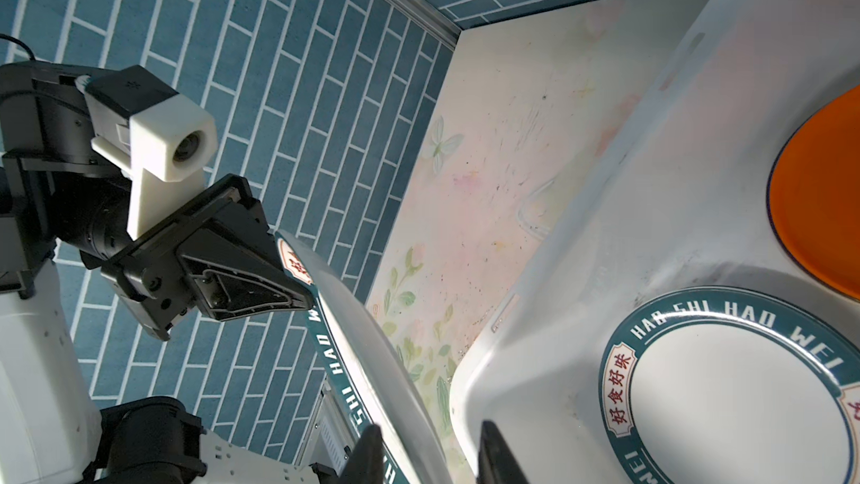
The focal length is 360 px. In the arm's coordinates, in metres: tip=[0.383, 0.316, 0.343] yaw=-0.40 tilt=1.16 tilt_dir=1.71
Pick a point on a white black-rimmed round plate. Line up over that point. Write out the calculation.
White black-rimmed round plate: pixel (759, 434)
Where the gripper would land: (732, 421)
Offset right in the image ≈ 0.014 m
Offset up in the image ≈ -0.008 m
Image right, in the arm's axes = (cos(yaw), sin(yaw)) = (cos(-0.40), sin(-0.40)) = (0.921, -0.389)
Image up, in the arm's axes = (-sin(yaw), cos(yaw)) = (0.389, 0.921)
Move = offset right * image right + offset up * image up = 0.014 * (0.921, -0.389) + (-0.008) * (0.389, 0.921) = (0.010, -0.013) m
Goal = tip + move = (0.383, 0.316) + (0.010, -0.013) = (0.393, 0.303) m
Length of the move = sqrt(0.010^2 + (-0.013)^2) = 0.016 m
Lined up to begin with (within 0.02 m)? 0.016 < 0.02, so yes
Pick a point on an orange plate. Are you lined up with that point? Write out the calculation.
Orange plate: pixel (847, 175)
Where the gripper would land: (732, 421)
Offset right in the image ≈ 0.115 m
Offset up in the image ≈ 0.146 m
Image right, in the arm's axes = (cos(yaw), sin(yaw)) = (cos(-0.40), sin(-0.40)) = (0.921, -0.389)
Image up, in the arm's axes = (-sin(yaw), cos(yaw)) = (0.389, 0.921)
Move = offset right * image right + offset up * image up = 0.115 * (0.921, -0.389) + 0.146 * (0.389, 0.921) = (0.163, 0.090) m
Goal = tip + move = (0.383, 0.316) + (0.163, 0.090) = (0.546, 0.406) m
Length of the move = sqrt(0.163^2 + 0.090^2) = 0.186 m
Lined up (within 0.02 m)? 0.186 >= 0.02, so no
